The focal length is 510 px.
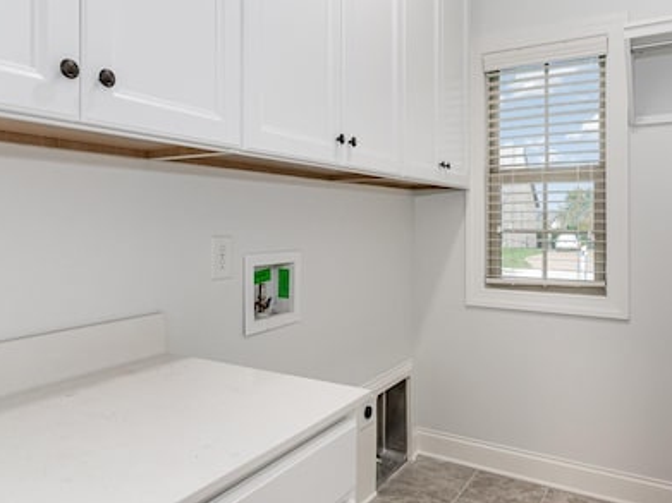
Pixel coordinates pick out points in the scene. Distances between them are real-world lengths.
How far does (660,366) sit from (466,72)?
1576 millimetres

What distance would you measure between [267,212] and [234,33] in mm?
682

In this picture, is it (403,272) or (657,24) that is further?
(403,272)

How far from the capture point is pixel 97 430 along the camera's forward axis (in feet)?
2.99

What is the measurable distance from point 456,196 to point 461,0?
3.10 feet

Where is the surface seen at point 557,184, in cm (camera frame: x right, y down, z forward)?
(104, -31, 226)

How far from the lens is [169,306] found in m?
1.41

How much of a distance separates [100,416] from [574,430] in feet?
6.78

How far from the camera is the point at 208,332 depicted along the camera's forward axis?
60.0 inches

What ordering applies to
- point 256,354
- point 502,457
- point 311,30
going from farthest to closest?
point 502,457 → point 256,354 → point 311,30

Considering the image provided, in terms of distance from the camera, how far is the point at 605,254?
216 cm

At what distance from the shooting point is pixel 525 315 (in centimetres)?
238

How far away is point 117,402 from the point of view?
1031 millimetres

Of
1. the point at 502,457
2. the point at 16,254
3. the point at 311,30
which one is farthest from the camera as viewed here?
the point at 502,457

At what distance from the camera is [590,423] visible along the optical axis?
7.38 feet

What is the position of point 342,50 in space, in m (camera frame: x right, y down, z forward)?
(0.02, -0.60, 1.46)

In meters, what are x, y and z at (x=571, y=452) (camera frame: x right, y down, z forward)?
(1.08, 0.91, 2.30)

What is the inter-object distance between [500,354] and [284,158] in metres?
1.67

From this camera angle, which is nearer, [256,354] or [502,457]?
[256,354]

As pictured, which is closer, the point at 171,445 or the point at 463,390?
the point at 171,445

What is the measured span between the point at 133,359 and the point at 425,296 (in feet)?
5.42

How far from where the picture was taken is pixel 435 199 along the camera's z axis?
258 cm

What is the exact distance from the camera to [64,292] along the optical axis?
3.87 ft
